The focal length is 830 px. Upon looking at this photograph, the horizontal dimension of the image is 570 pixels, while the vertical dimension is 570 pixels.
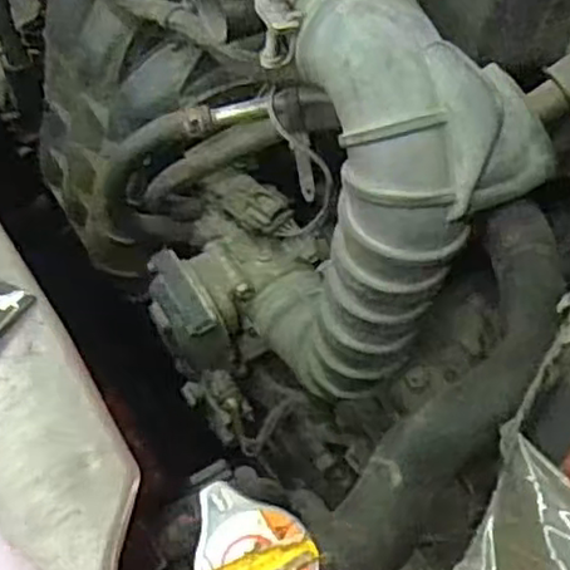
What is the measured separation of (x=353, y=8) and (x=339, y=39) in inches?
0.53

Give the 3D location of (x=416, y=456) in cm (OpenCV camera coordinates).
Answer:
(6.2, 8.1, 39.0)

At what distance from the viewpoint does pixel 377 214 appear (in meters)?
0.359

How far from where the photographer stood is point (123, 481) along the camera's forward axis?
311 mm

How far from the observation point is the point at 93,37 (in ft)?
1.812

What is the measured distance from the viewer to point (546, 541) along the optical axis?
1.149 feet

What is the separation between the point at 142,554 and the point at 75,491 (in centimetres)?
6.3

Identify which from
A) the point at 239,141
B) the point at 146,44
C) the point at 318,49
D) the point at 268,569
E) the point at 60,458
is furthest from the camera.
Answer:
the point at 146,44

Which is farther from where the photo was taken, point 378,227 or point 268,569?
point 378,227

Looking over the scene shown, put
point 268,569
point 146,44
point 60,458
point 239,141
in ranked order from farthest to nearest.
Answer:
point 146,44
point 239,141
point 60,458
point 268,569

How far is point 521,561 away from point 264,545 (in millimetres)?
127

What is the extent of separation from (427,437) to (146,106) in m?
0.264

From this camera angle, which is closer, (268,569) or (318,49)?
(268,569)

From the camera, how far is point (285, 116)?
479 millimetres

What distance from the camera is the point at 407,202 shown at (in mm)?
347

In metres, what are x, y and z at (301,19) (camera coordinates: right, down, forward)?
(0.007, -0.111, 0.351)

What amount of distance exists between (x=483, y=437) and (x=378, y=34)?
0.196 m

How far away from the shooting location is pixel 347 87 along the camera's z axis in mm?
343

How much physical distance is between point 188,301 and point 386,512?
0.623ft

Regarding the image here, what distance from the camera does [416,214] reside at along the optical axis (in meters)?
0.352

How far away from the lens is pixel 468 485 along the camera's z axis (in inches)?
15.39

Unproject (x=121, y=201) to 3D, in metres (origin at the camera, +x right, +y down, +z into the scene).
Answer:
(-0.100, -0.051, 0.510)

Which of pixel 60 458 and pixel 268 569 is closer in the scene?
pixel 268 569
